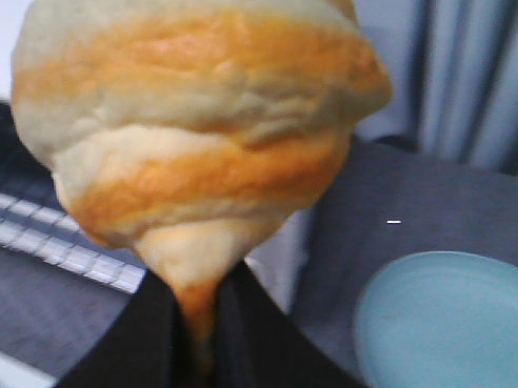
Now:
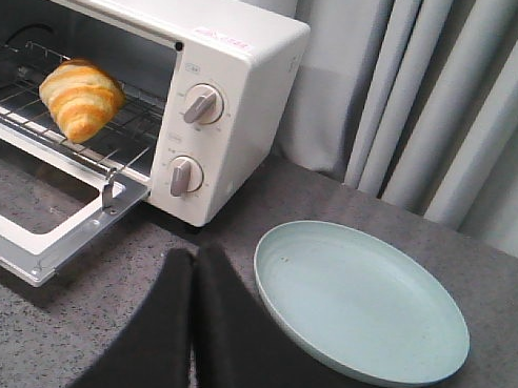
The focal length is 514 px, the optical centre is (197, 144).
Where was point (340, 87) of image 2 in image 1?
[394, 42]
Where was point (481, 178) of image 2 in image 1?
out of view
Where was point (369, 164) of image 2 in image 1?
[445, 127]
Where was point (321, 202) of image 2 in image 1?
[396, 194]
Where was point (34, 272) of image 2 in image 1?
out of view
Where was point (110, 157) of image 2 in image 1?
hidden
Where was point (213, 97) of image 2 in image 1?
hidden
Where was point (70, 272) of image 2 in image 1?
out of view
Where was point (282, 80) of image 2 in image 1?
hidden
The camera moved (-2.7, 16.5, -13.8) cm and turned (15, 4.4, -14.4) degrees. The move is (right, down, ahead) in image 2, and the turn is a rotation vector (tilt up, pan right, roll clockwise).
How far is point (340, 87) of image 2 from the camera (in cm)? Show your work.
In image 1: (394, 42)
Lens distortion: small
With the camera's turn undone = (394, 42) rotated by (-15, -4.4, 14.4) degrees = (351, 223)
Shift in y = 223 - 87 = 136 px
Pixels from centre = 223 - 144 = 79 px
Depth = (focal length * move down - pixels from centre * move ahead) / shift = (514 * 16.5 - 79 * (-13.8)) / 136 = (8481 - (-1090.2)) / 136 = 9571.2 / 136 = 70.4 cm
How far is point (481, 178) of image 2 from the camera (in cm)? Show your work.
In image 1: out of view, so can't triangulate
Depth ≈ 66.1 cm
